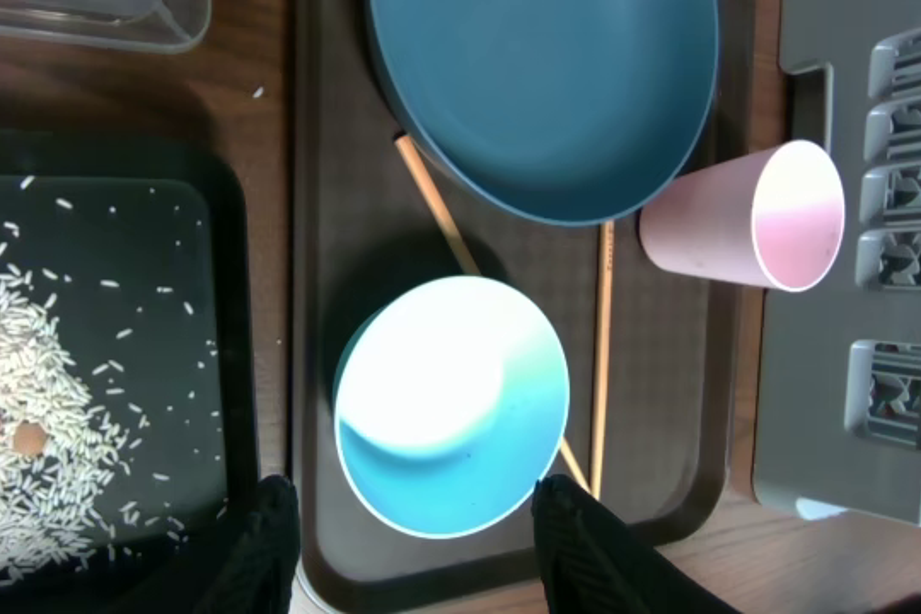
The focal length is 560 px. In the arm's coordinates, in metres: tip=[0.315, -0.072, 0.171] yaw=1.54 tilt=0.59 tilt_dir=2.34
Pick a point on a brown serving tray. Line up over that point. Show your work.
Brown serving tray: pixel (370, 249)
Where the gripper would land: (251, 367)
Error right in the picture ≈ 0.060 m
Error up in the picture ≈ 0.055 m
Picture right, in the arm's axes = (cos(yaw), sin(yaw)) = (cos(1.54), sin(1.54)) = (0.031, 1.000)
Picture up, in the arm's axes = (-sin(yaw), cos(yaw)) = (-1.000, 0.031)
Move = error right * picture right + error up * picture up = 0.060 * (0.031, 1.000) + 0.055 * (-1.000, 0.031) = (-0.053, 0.062) m
Target = tip + move = (0.315, -0.072) + (-0.053, 0.062) = (0.262, -0.010) m
Distance to move = sqrt((-0.053)^2 + 0.062^2) = 0.082 m
Lined up already (within 0.02 m)? 0.082 >= 0.02, so no
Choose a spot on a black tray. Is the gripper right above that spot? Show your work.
Black tray: pixel (171, 188)
Where the gripper would land: (251, 367)
Error right in the picture ≈ -0.032 m
Error up in the picture ≈ 0.078 m
Picture right, in the arm's axes = (cos(yaw), sin(yaw)) = (cos(1.54), sin(1.54)) = (0.031, 1.000)
Picture up, in the arm's axes = (-sin(yaw), cos(yaw)) = (-1.000, 0.031)
Move = error right * picture right + error up * picture up = -0.032 * (0.031, 1.000) + 0.078 * (-1.000, 0.031) = (-0.079, -0.030) m
Target = tip + move = (0.315, -0.072) + (-0.079, -0.030) = (0.236, -0.102) m
Distance to move = sqrt((-0.079)^2 + (-0.030)^2) = 0.085 m
Lined up (within 0.02 m)? 0.085 >= 0.02, so no
